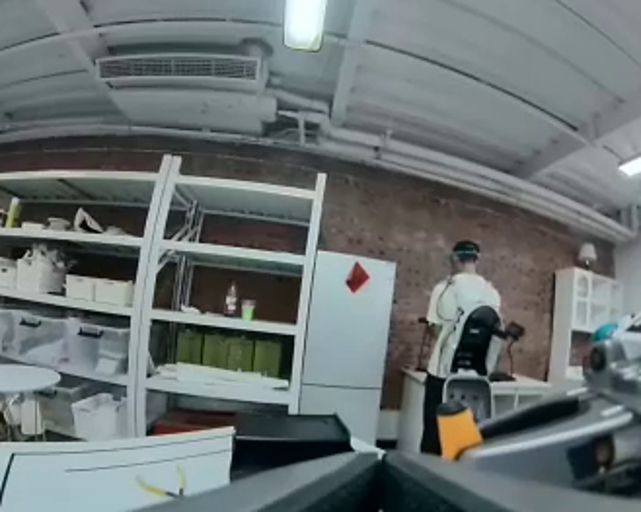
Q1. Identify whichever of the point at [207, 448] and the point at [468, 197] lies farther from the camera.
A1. The point at [468, 197]

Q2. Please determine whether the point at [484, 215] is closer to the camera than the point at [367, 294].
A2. No

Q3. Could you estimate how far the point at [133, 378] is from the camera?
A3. Approximately 5 ft

